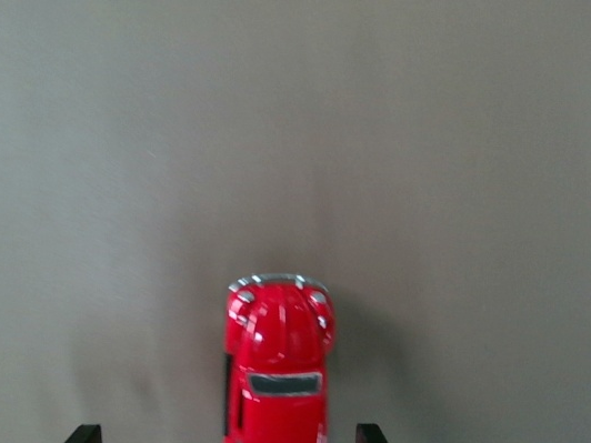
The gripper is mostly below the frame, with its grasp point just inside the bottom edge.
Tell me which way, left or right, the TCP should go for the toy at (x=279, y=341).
right
